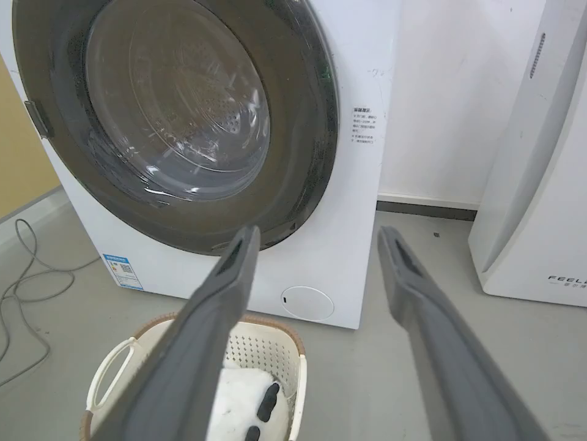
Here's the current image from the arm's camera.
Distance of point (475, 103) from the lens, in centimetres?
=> Roughly 76.7cm.
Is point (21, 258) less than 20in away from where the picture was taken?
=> nope
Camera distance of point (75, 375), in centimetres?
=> Approximately 63.1cm.
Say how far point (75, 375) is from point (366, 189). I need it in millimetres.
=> Somewhere around 689mm.
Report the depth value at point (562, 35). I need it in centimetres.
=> 44.0cm or so.
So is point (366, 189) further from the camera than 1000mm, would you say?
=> nope
